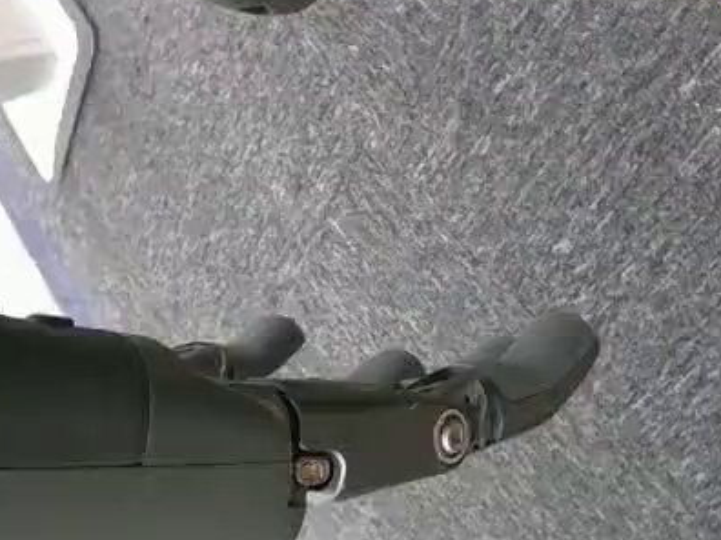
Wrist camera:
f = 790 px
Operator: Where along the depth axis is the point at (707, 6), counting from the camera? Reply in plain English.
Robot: 52.6 cm.
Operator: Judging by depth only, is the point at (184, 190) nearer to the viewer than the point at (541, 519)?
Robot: nope
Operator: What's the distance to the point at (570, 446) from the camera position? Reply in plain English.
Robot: 69.6 cm, roughly.
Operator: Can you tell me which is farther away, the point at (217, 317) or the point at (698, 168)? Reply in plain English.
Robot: The point at (217, 317) sits farther back.
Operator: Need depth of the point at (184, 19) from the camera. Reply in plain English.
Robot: 94.0 cm or so.
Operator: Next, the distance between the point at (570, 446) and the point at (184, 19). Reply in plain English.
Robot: The distance is about 65.0 cm.
